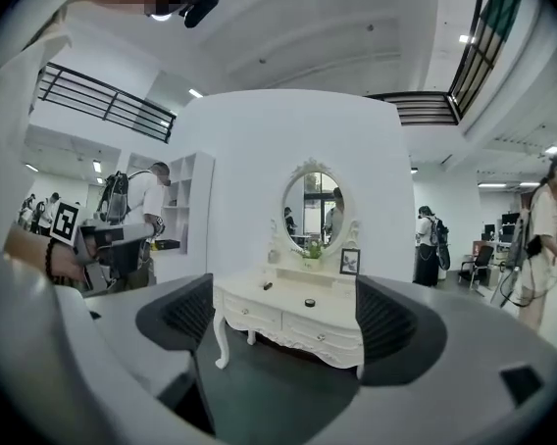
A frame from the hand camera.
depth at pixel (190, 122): 2.239 m.
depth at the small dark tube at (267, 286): 0.864 m.
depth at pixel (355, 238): 0.885 m.
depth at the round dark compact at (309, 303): 0.668 m.
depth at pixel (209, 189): 1.697 m.
